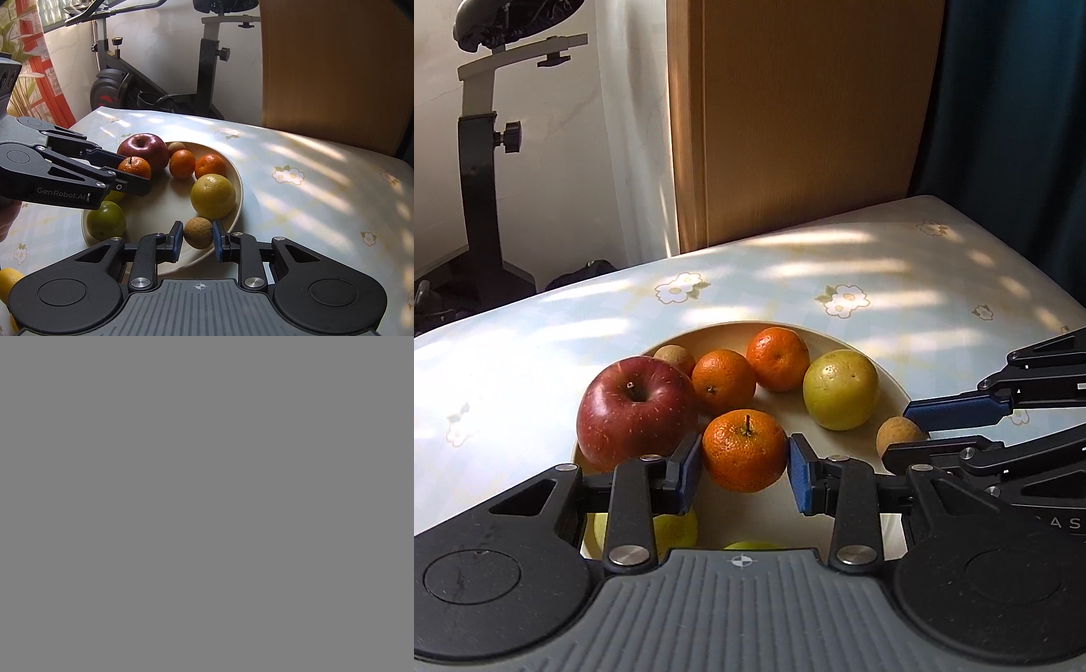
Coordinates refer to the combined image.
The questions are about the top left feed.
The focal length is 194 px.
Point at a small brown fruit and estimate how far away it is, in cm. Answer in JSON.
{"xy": [198, 232], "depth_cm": 13.3}
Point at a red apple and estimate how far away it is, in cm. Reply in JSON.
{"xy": [144, 150], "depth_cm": 23.0}
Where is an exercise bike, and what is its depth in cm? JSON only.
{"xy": [154, 85], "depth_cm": 79.6}
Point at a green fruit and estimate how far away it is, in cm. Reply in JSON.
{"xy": [106, 223], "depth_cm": 17.7}
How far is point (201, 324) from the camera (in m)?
0.040
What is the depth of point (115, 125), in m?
0.433
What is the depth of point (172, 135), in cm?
35.1
